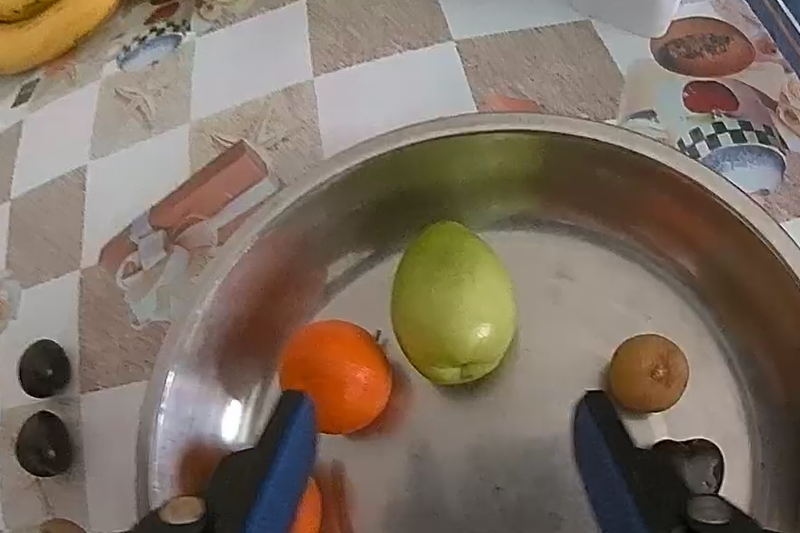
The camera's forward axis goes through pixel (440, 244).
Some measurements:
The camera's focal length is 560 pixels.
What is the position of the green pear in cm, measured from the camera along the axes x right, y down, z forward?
(0.4, 1.5, 15.9)
